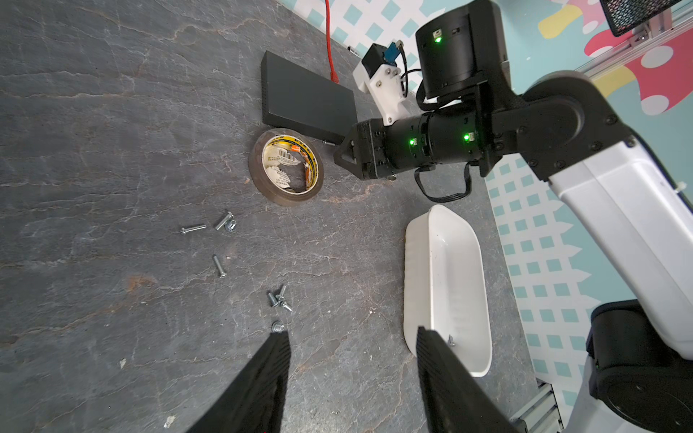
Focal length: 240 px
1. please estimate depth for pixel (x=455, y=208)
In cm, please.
60.3 cm
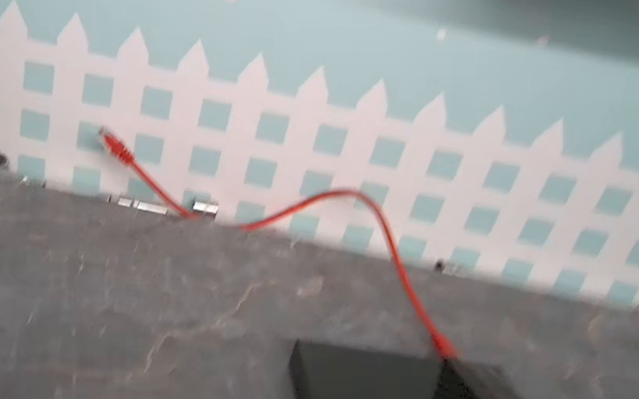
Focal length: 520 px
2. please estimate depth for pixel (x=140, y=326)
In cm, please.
38.7 cm
